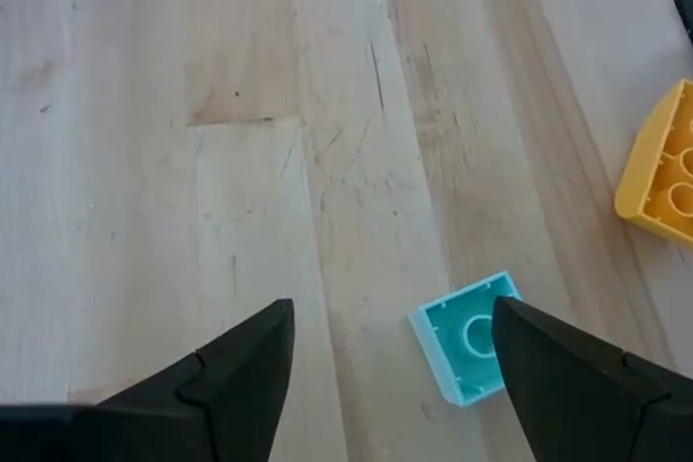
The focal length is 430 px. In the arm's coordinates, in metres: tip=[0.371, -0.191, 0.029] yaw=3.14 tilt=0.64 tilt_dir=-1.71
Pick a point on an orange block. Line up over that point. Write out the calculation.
Orange block: at (688, 158)
Where the gripper would land: (375, 328)
Gap right in the picture ≈ 0.117 m
Gap up in the picture ≈ 0.061 m
Picture right, in the arm's axes = (cos(yaw), sin(yaw)) = (cos(3.14), sin(3.14)) = (-1.000, 0.002)
Picture up, in the arm's axes = (-sin(yaw), cos(yaw)) = (-0.002, -1.000)
Move = gap right · picture right + gap up · picture up = 0.117 · (-1.000, 0.002) + 0.061 · (-0.002, -1.000) = (-0.117, -0.061) m
Goal = tip + move = (0.371, -0.191) + (-0.117, -0.061) = (0.254, -0.252) m
Length of the move = √((-0.117)² + (-0.061)²) = 0.132 m
Lined up before moving (within 0.02 m)? 0.132 ≥ 0.02, so no
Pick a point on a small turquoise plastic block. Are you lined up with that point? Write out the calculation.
Small turquoise plastic block: at (452, 322)
Where the gripper would land: (375, 328)
Gap right in the picture ≈ 0.022 m
Gap up in the picture ≈ 0.000 m
Picture right, in the arm's axes = (cos(yaw), sin(yaw)) = (cos(3.14), sin(3.14)) = (-1.000, 0.002)
Picture up, in the arm's axes = (-sin(yaw), cos(yaw)) = (-0.002, -1.000)
Move = gap right · picture right + gap up · picture up = 0.022 · (-1.000, 0.002) + 0.000 · (-0.002, -1.000) = (-0.022, 0.000) m
Goal = tip + move = (0.371, -0.191) + (-0.022, 0.000) = (0.349, -0.191) m
Length of the move = √((-0.022)² + 0.000²) = 0.022 m
Lined up (within 0.02 m)? 0.022 ≥ 0.02, so no
